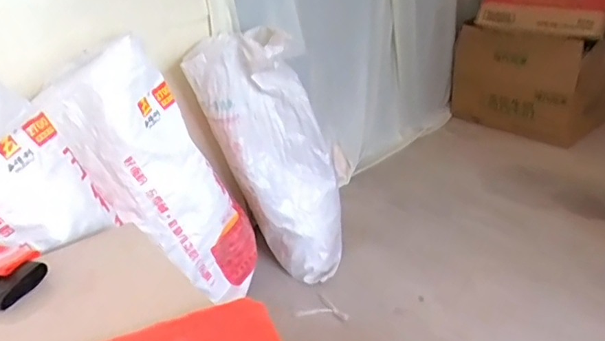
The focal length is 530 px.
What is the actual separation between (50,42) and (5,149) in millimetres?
320

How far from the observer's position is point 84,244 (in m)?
0.88

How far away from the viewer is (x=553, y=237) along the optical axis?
1.58 m

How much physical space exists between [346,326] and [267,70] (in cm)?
63.1

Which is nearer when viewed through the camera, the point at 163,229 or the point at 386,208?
the point at 163,229

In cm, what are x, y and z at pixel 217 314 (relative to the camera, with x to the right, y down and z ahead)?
(-11.6, 19.7, 72.5)

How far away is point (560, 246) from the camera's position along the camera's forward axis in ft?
5.20

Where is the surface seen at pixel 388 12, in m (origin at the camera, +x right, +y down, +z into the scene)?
(0.328, -0.600, 2.013)

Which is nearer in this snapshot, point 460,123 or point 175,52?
point 175,52

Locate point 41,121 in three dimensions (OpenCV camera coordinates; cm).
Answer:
(-47.0, -8.8, 95.4)

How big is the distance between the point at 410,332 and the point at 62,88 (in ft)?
2.88

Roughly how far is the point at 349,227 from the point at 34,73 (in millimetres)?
964

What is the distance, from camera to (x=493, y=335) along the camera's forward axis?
1.21 metres

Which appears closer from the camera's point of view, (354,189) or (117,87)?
(117,87)

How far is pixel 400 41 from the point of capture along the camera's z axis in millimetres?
2068

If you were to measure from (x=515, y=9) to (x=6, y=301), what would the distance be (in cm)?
144.8

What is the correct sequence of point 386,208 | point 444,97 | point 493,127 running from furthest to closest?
point 444,97 → point 493,127 → point 386,208

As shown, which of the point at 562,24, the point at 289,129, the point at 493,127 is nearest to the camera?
the point at 289,129

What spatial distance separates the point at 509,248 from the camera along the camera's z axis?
1628mm

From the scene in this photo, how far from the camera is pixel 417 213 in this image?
70.36 inches

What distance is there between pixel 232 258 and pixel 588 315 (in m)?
0.82

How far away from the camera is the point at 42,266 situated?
85.0cm

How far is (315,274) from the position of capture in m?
1.44
